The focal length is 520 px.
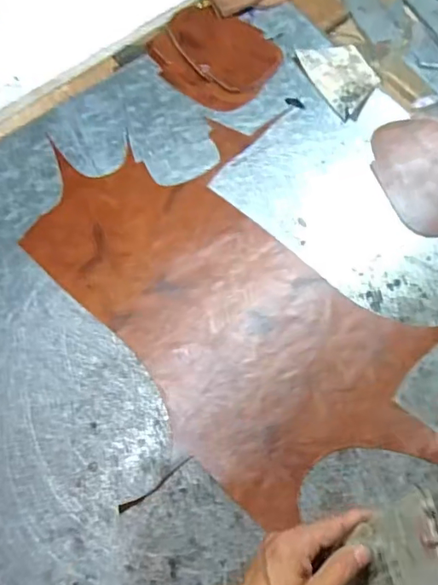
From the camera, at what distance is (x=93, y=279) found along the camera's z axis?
582 mm

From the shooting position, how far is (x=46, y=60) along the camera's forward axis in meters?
0.691

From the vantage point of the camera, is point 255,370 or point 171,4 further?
point 171,4

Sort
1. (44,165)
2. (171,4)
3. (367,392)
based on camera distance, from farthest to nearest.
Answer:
1. (171,4)
2. (44,165)
3. (367,392)

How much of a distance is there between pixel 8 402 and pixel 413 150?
53.4cm

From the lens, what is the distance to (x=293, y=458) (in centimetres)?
50.2

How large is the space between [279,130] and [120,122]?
202mm

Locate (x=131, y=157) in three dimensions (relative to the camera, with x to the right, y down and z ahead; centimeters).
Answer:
(-10.7, -16.5, 64.1)

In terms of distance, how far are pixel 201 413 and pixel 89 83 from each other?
0.463 meters

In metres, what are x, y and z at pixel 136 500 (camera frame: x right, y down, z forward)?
(-0.079, 0.200, 0.498)

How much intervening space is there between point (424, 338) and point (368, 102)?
0.308m

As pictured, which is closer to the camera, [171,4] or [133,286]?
[133,286]

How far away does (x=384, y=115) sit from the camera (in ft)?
2.103

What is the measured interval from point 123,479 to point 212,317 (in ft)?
0.607

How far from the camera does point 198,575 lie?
0.469m

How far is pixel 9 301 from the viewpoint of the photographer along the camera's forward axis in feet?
1.920

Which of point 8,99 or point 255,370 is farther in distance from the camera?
point 8,99

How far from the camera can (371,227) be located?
1.936 ft

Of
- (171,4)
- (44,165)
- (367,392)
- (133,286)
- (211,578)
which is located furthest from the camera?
(171,4)

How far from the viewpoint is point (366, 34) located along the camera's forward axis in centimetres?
72.4

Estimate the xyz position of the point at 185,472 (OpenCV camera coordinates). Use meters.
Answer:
(-0.033, 0.175, 0.503)

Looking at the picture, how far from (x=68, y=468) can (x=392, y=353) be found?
1.135 feet

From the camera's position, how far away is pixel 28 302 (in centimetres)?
58.4
